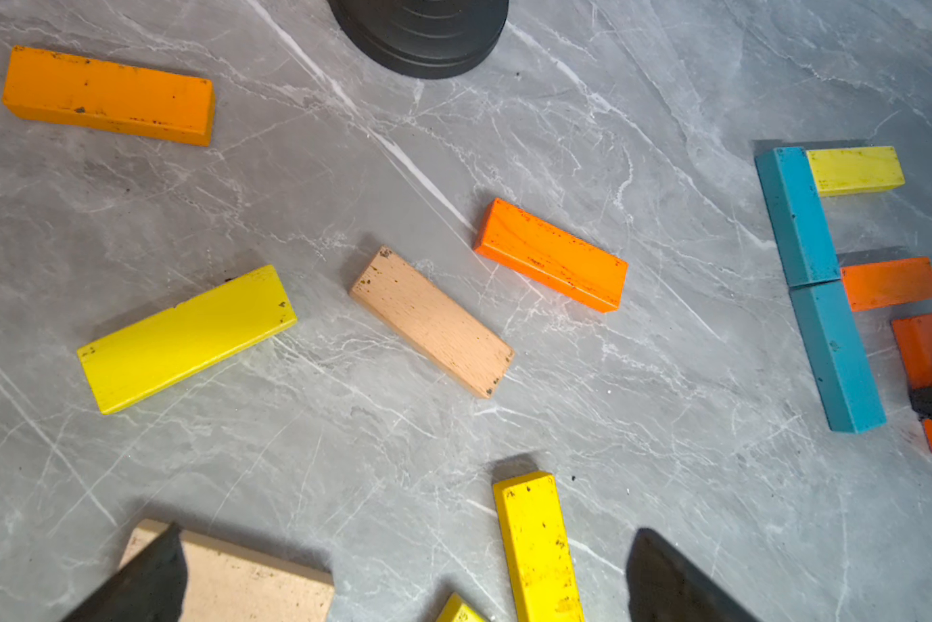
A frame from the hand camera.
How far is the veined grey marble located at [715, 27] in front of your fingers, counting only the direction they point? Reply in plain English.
The approach-axis offset between the TCP and the veined grey marble located at [715, 27] is 32.8 centimeters.

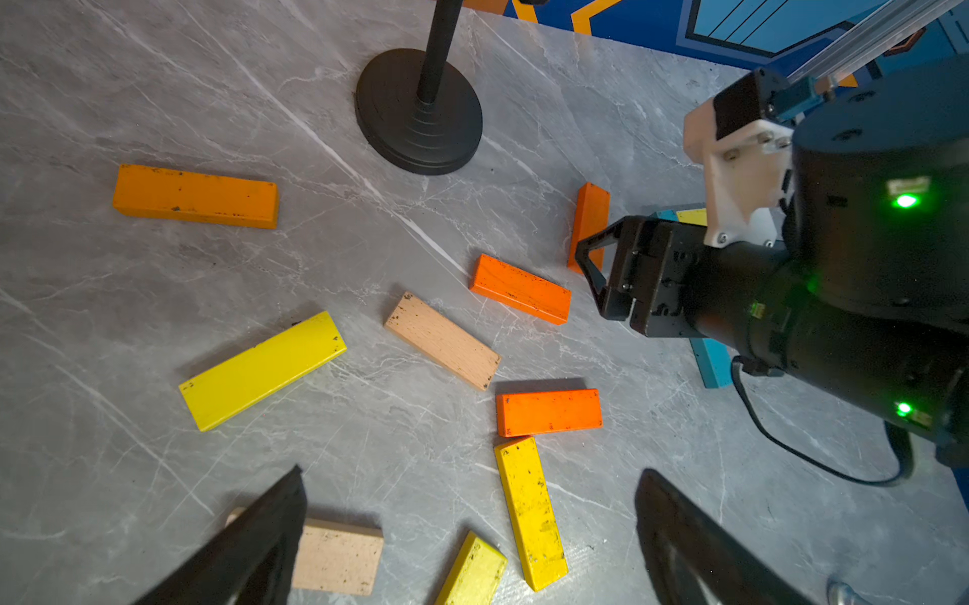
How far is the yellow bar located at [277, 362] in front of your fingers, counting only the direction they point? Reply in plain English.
The approach-axis offset between the TCP and the yellow bar located at [277, 362] is 11.2 centimeters.

